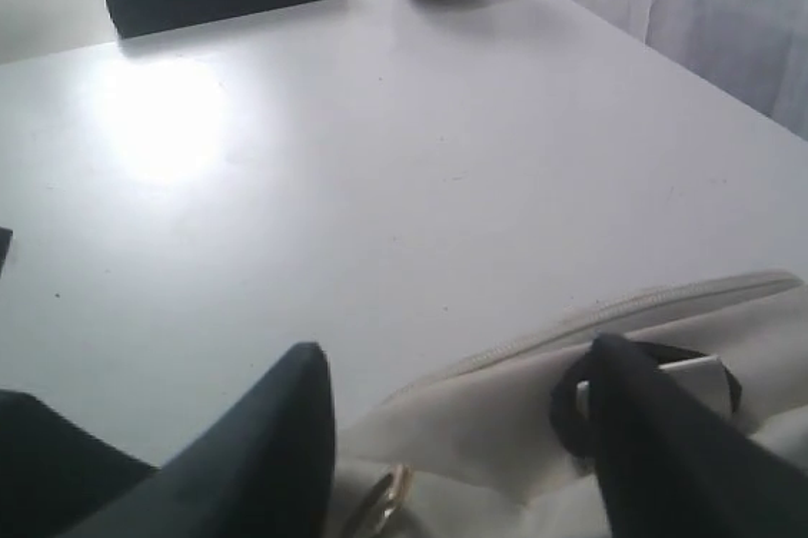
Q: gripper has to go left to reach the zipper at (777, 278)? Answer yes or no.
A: no
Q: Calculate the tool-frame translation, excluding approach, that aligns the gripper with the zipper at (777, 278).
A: right: 11.0 centimetres and down: 3.1 centimetres
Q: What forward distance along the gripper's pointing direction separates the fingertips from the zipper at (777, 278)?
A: approx. 11.1 centimetres
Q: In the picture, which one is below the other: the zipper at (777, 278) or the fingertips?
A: the fingertips
